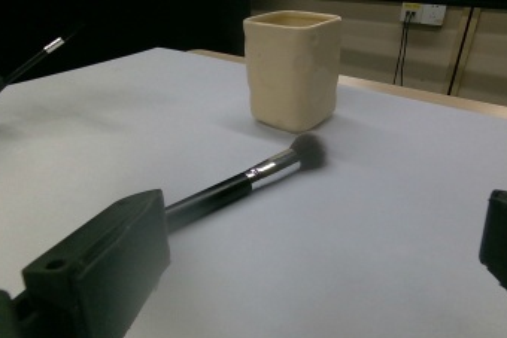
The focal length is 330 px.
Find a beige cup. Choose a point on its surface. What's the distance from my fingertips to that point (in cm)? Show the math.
Where the fingertips would meet: at (320, 196), depth ≈ 11.2 cm
Beige cup: at (291, 37), depth ≈ 28.9 cm
Ahead = object depth - fingertip depth = 28.9 - 11.2 = 17.7 cm
Right of the fingertips ≈ -1.2 cm
Down from the fingertips ≈ -13.2 cm
Straight-line distance = sqrt(ahead^2 + right^2 + down^2) = sqrt(17.7^2 + (-1.2)^2 + (-13.2)^2) = 22.1 cm
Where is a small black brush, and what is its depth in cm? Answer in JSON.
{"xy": [303, 157], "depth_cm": 28.4}
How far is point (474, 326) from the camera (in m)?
0.171
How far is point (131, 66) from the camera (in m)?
0.569
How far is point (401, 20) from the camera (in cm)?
134.8
